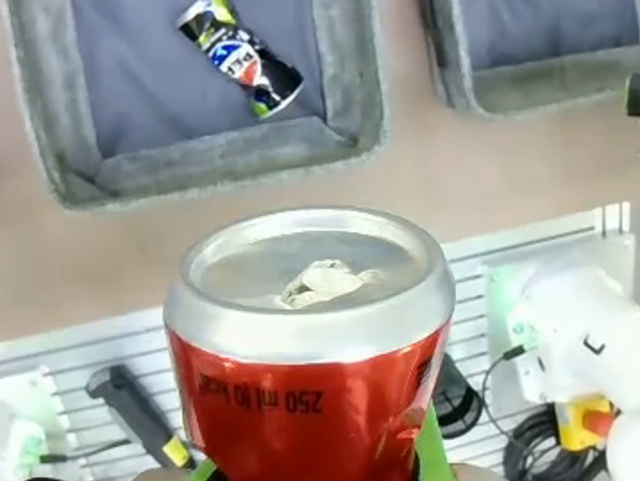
1. Roughly how far is the point at (612, 158) from the point at (572, 455) in the actual scene?
52.6 centimeters.
2. What's the distance from my viewpoint to the point at (572, 455)?
95.1 centimeters.
3. Judging from the image, how far is the point at (431, 8) from the point at (413, 208)?
19.5 centimeters.
4. Order the point at (431, 8) and the point at (612, 158) by distance to the camera: which is closest?
The point at (431, 8).
5. camera to the point at (403, 131) distance pls
61.1 centimeters.
6. What's the 3D distance the point at (403, 131) to the point at (365, 72)?
8.2 centimeters.
7. Guess how far the point at (158, 52) is from the lens.
54.0 centimeters.
8. Please report the distance between the lens and the point at (413, 208).
63.7 centimeters.
